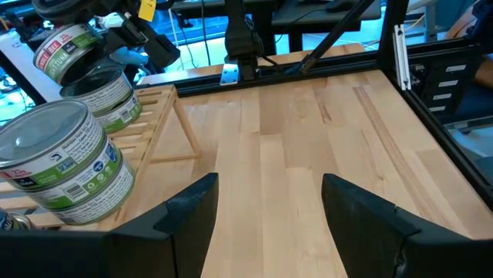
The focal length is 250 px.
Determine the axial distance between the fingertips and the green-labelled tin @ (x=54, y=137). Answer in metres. 0.087 metres
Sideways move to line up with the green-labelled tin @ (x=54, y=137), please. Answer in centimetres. 16.4 centimetres to the left
